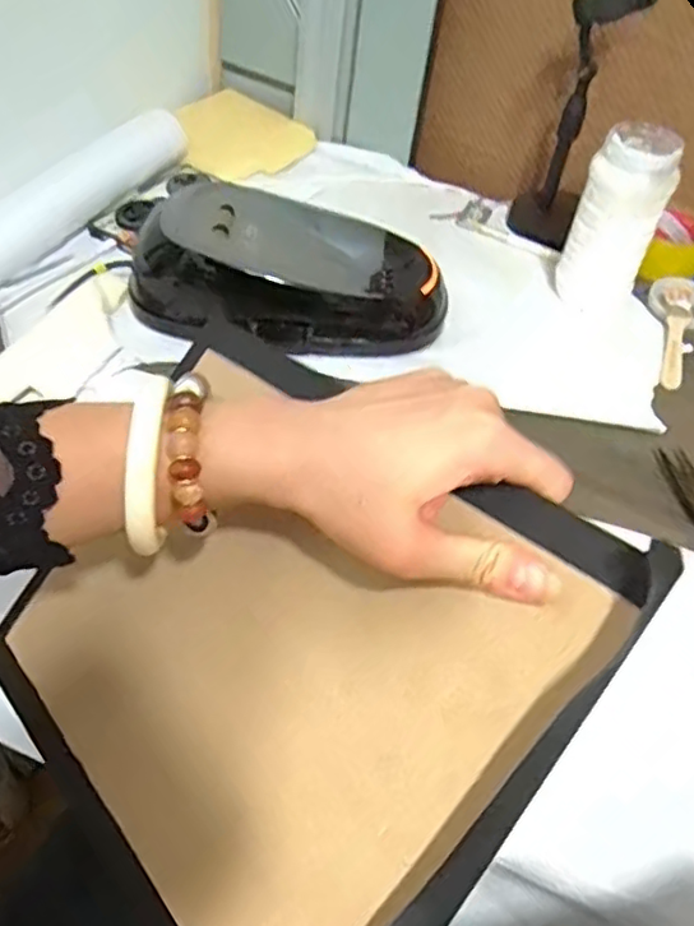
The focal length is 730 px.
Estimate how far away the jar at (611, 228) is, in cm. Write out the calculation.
Opposite edges: (653, 124), (578, 309)
Actual size ≈ 19.9 cm
Apparent size = √((653 − 578)² + (309 − 124)²) = 200 px
Depth = focal length × actual size ÷ apparent size = 730 × 19.9 ÷ 200 = 72.6 cm
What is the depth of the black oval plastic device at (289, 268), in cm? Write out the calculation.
Opposite edges: (132, 252), (447, 295)
Actual size ≈ 30.4 cm
Apparent size = √((447 − 132)² + (295 − 252)²) = 318 px
Depth = focal length × actual size ÷ apparent size = 730 × 30.4 ÷ 318 = 69.8 cm
